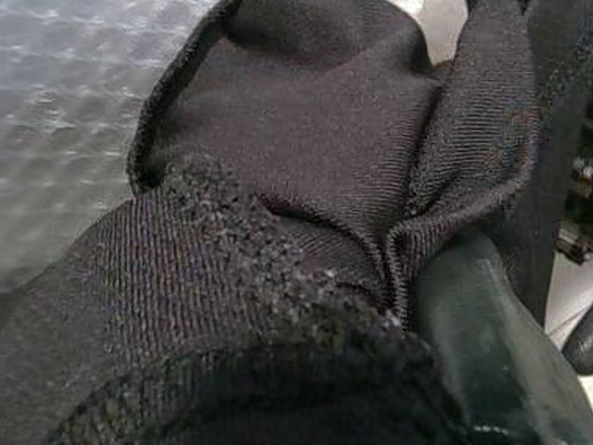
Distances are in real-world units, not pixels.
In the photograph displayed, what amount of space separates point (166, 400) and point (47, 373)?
0.047 feet

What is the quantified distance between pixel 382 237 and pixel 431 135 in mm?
18

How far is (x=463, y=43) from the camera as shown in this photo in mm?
94

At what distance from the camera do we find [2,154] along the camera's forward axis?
15.4cm

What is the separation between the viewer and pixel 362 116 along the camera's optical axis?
0.291ft

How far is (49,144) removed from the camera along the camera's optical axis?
15.9 centimetres

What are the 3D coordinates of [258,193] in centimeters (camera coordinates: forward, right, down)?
(7.8, -0.5, -0.4)

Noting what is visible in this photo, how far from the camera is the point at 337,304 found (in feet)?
0.208

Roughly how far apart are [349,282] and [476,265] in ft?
0.052

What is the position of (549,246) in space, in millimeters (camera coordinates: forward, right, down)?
(116, 46, 4)

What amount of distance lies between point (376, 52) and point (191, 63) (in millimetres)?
40

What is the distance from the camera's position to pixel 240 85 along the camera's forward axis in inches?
4.48

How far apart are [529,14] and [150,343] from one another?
0.081 m

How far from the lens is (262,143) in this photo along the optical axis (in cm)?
8.8

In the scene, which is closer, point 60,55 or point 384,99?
point 384,99

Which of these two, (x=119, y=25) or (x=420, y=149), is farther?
(x=119, y=25)

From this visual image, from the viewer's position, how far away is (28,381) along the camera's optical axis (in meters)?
0.068

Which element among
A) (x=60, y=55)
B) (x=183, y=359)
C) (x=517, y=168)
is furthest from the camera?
(x=60, y=55)

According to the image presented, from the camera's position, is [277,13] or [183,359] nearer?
[183,359]

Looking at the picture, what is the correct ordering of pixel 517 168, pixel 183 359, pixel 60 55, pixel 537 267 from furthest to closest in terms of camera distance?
1. pixel 60 55
2. pixel 537 267
3. pixel 517 168
4. pixel 183 359

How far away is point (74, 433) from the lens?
6.2cm

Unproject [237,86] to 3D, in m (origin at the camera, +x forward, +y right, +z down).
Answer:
(0.113, -0.011, -0.024)

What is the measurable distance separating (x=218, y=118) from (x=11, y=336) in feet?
0.149
